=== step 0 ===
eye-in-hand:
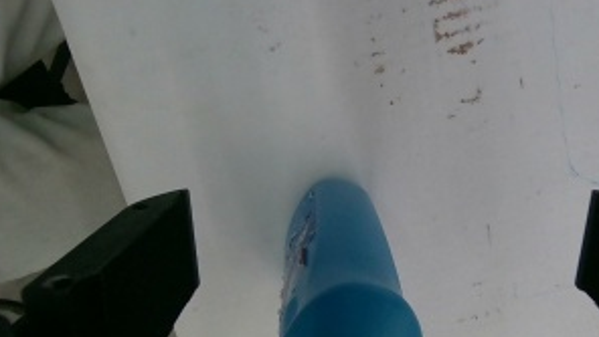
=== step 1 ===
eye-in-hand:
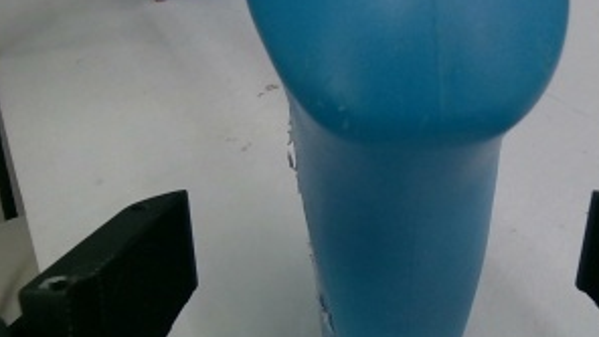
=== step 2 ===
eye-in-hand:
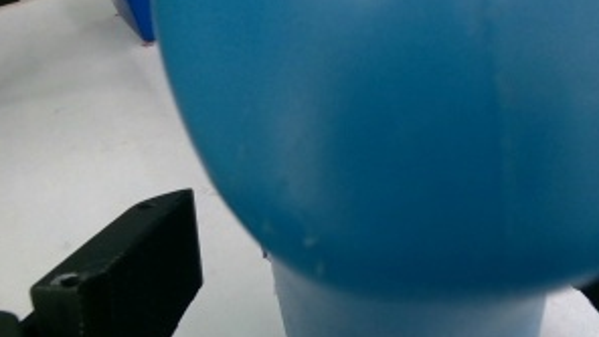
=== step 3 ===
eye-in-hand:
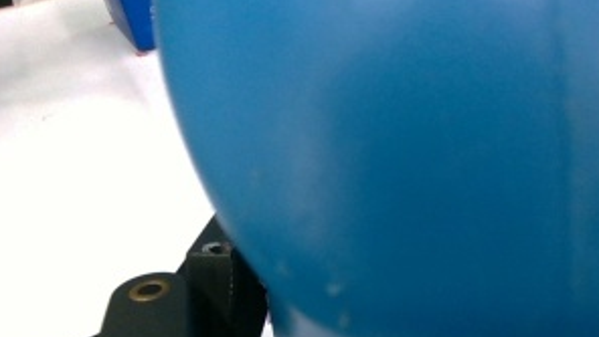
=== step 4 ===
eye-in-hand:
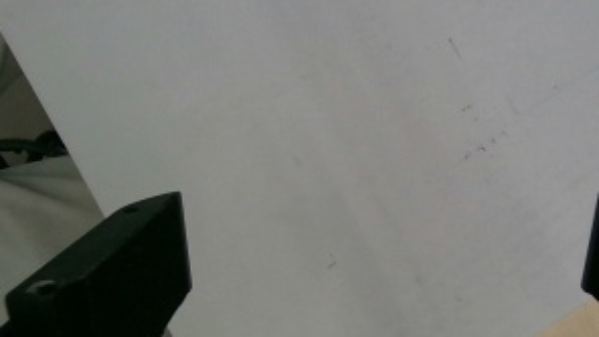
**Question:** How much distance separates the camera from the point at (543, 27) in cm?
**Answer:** 27.8 cm

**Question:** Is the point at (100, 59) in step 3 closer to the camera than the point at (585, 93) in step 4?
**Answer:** No

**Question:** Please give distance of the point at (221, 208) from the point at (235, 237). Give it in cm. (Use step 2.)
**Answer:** 2.3 cm

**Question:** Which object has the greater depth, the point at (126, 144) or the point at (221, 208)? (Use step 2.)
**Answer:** The point at (126, 144)

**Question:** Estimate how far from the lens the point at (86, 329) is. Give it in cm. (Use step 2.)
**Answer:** 6.4 cm

